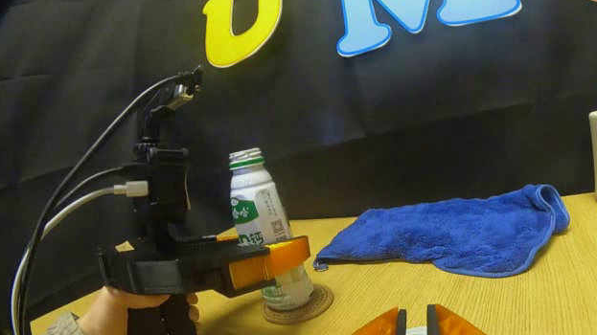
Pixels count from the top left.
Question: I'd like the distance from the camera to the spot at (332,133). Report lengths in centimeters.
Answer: Depth: 64.2 cm.

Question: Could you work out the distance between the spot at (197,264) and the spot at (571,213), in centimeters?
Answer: They're about 47.9 cm apart.

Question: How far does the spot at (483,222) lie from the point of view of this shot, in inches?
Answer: Maybe 13.8 in.

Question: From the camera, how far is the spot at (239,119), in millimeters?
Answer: About 784 mm.

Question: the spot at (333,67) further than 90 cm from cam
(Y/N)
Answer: N

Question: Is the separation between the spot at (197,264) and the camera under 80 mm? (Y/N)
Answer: N

